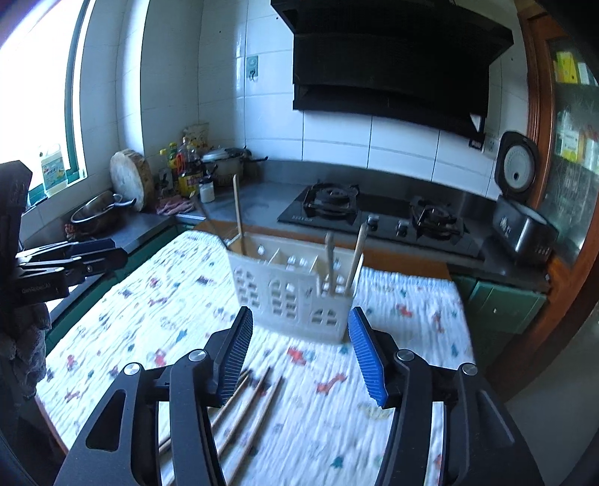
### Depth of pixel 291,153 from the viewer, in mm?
1100mm.

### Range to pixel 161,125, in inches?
34.5in.

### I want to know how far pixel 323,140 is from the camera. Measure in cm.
101.4cm.

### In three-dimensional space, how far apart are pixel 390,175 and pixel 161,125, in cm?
116.5cm.

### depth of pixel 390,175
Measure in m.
0.979m.

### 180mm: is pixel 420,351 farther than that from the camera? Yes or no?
Yes.

